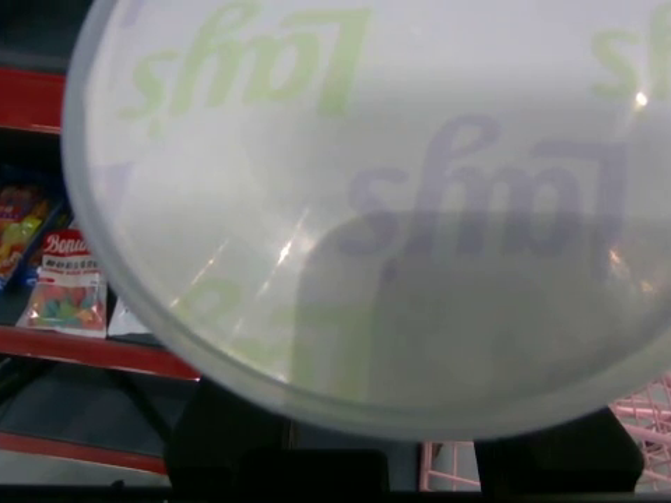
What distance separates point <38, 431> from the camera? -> 948 millimeters
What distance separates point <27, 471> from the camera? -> 961 millimeters
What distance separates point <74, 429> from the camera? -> 951 millimeters
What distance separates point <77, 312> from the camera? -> 652 millimeters
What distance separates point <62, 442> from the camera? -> 942 millimeters
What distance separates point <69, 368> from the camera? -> 1022 millimeters
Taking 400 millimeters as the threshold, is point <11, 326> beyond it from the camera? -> yes
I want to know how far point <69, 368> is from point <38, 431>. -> 136 millimeters
